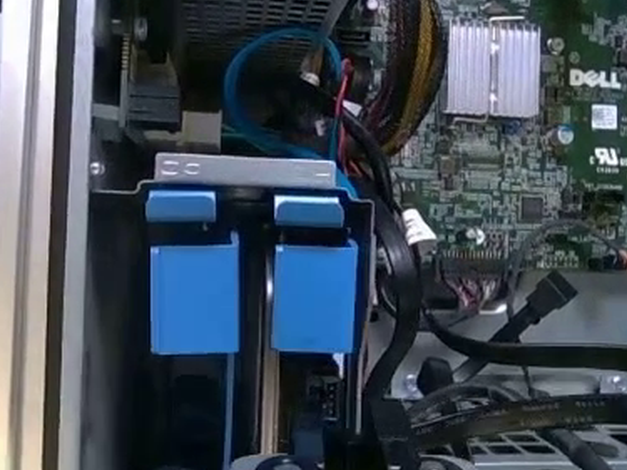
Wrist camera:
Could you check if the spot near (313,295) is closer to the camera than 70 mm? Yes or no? No.
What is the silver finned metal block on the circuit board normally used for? Dissipating heat from a chip.
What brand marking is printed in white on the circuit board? The circuit board is marked with the word "DELL".
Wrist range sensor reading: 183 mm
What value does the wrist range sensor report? 183 mm.
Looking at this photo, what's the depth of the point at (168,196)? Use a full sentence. The point at (168,196) appears at a camera distance of 153 mm.
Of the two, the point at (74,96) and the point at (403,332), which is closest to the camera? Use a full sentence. In the comparison between the point at (74,96) and the point at (403,332), the closer to the camera is the point at (74,96).
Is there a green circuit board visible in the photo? Yes, a green circuit board is visible.
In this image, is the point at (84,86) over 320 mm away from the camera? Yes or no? No.
